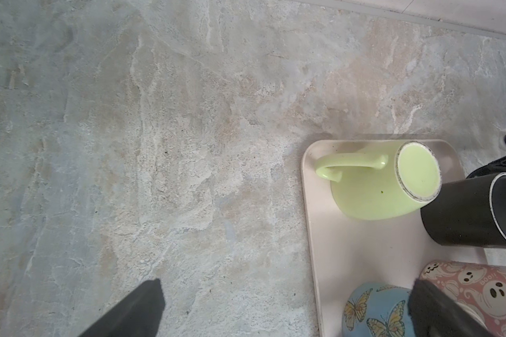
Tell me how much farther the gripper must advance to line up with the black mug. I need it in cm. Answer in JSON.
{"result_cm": 16.5}

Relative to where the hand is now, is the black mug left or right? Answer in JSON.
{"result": "right"}

